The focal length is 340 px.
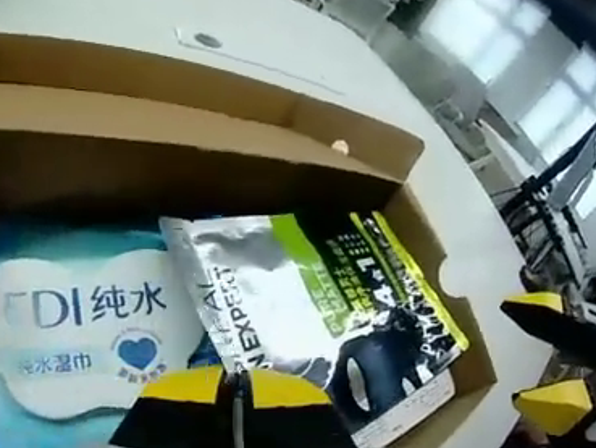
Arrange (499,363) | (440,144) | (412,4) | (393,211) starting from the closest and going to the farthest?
(393,211) → (499,363) → (440,144) → (412,4)

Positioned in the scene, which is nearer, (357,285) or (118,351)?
(118,351)

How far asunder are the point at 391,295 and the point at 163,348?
0.398 ft

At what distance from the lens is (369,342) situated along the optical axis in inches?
6.15

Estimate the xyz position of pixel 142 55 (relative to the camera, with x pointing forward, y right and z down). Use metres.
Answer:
(0.222, -0.117, -0.132)

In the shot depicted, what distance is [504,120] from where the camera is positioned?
3.613m

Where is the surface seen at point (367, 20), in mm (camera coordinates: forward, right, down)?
(2349, 625, -1603)

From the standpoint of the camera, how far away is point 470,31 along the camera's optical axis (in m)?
3.784

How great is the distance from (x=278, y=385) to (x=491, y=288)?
478 millimetres

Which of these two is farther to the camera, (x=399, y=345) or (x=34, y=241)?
(x=399, y=345)

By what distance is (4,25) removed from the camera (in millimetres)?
216

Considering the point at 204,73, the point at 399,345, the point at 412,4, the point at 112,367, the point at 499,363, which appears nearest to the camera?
the point at 112,367

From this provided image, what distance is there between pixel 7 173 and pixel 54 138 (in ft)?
0.091

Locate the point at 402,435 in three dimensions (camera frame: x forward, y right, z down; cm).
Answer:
(14.6, 5.9, 10.8)

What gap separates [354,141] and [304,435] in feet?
0.803

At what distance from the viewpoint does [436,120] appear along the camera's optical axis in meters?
2.653

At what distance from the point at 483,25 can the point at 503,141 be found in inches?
113.79

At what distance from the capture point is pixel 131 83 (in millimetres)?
228

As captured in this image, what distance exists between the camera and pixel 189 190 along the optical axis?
0.505 feet

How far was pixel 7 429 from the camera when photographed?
76 mm

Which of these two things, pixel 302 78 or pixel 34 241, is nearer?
pixel 34 241

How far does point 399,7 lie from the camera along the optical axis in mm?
2680

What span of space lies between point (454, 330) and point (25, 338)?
22.0cm
